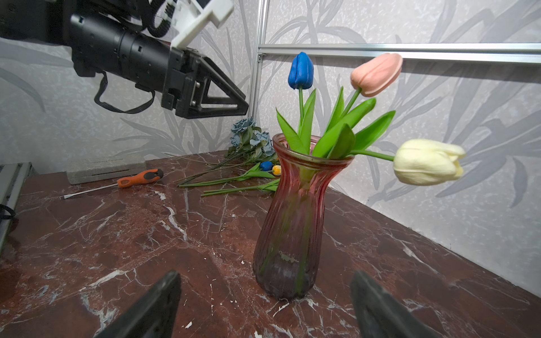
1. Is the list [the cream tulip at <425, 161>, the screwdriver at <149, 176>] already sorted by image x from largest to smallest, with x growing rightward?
Yes.
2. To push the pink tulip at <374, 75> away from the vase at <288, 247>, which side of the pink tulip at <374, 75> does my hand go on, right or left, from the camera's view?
Left.
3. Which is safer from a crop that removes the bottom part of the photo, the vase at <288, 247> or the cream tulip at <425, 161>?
The cream tulip.
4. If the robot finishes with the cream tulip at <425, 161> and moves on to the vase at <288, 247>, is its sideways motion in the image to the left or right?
Left.
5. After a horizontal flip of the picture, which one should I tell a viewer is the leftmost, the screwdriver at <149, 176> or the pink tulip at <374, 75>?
The pink tulip.
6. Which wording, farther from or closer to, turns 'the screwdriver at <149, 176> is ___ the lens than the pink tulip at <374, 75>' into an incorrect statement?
Closer to.
